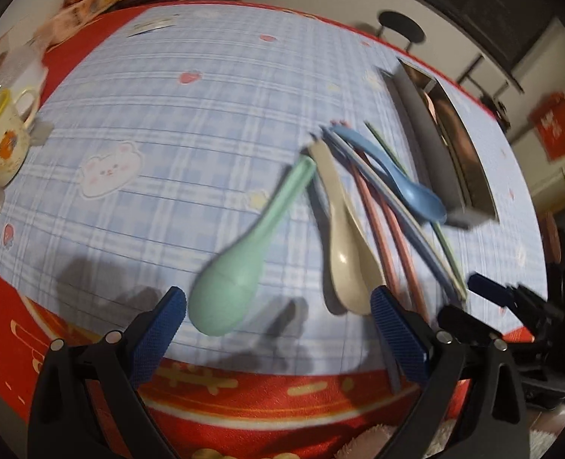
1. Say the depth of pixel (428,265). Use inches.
Its depth is about 7.6 inches.
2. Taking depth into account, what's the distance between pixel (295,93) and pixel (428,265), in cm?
Just about 22.9 centimetres.
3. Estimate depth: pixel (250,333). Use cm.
It's 14.3 centimetres away.
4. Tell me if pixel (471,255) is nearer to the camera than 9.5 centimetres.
No
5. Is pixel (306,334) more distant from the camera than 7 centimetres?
Yes
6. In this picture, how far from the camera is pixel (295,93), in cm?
The camera is 22.9 centimetres from pixel (295,93).
